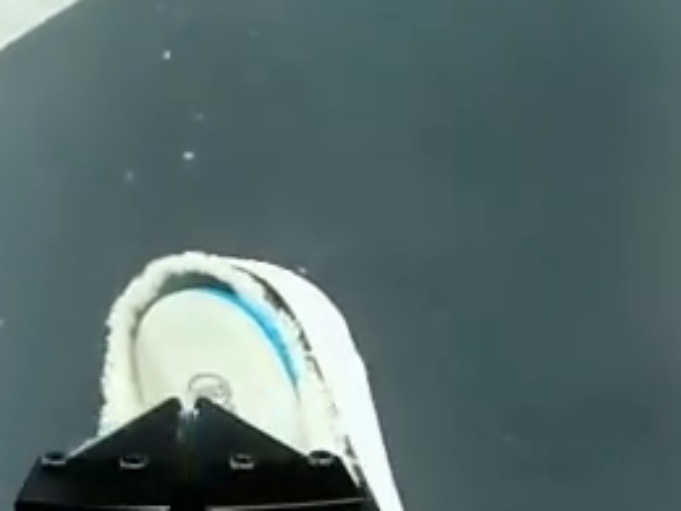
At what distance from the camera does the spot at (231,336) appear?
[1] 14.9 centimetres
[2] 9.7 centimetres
1
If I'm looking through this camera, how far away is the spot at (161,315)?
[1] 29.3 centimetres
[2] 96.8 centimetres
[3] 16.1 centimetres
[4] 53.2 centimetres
3
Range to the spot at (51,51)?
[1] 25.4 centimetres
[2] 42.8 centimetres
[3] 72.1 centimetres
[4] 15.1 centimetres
1
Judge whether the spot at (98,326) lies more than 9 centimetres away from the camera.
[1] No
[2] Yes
2
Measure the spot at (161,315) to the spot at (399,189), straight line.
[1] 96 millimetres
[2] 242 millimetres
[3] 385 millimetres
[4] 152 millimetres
1
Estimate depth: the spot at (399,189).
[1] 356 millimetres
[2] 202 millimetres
2
